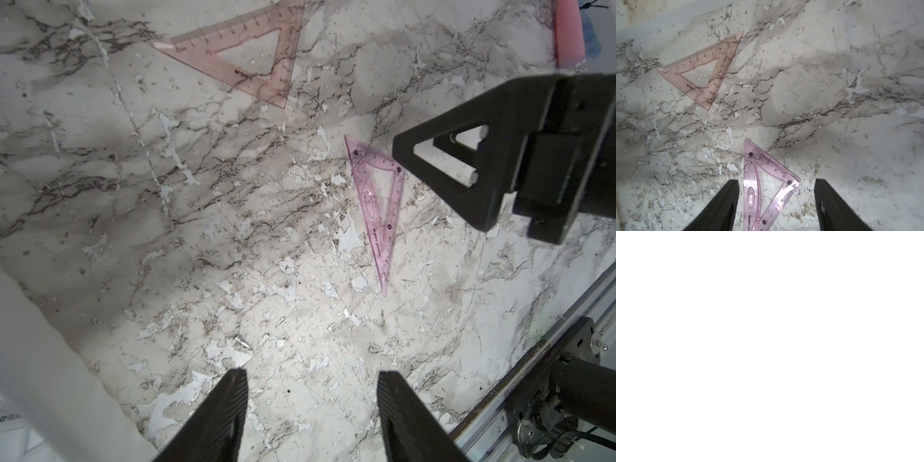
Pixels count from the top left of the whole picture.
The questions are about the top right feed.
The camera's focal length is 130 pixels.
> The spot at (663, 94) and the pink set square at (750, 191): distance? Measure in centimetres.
Approximately 15.2 centimetres
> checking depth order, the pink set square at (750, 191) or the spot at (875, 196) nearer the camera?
The spot at (875, 196)
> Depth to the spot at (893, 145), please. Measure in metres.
Approximately 0.104 metres
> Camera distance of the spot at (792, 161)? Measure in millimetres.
Approximately 126 millimetres
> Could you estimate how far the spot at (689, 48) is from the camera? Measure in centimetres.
Approximately 15.1 centimetres
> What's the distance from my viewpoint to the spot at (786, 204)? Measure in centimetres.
Approximately 13.0 centimetres
